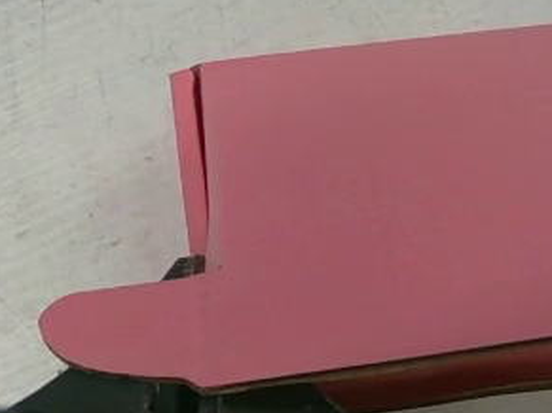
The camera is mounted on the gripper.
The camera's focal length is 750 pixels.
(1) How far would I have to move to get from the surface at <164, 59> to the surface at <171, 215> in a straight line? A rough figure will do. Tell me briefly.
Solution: Between the surface at <164, 59> and the surface at <171, 215>, the distance is 4 centimeters.
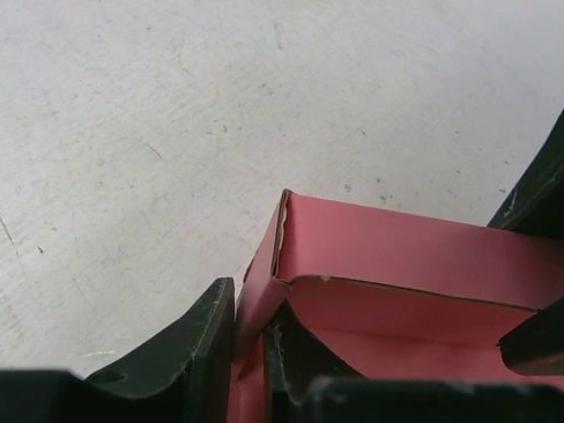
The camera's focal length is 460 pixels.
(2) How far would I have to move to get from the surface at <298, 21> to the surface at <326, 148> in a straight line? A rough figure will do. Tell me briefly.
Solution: Between the surface at <298, 21> and the surface at <326, 148>, the distance is 9 centimeters.
